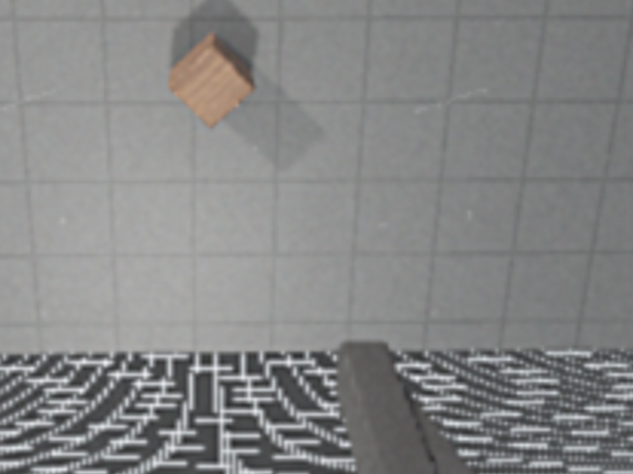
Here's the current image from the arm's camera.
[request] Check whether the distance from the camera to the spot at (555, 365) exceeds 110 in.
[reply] no
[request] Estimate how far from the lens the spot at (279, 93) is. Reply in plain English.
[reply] Approximately 15.9 in.
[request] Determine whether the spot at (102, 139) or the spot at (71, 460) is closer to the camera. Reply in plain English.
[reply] The spot at (102, 139) is the nearer one.
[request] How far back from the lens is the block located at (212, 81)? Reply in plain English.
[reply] Close to 14.5 in.
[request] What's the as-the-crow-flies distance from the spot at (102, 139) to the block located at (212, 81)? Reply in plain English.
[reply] Roughly 2.7 in in a straight line.
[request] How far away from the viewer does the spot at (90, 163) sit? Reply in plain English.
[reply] 16.0 in.
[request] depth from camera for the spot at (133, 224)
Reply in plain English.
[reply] Estimated at 16.7 in.
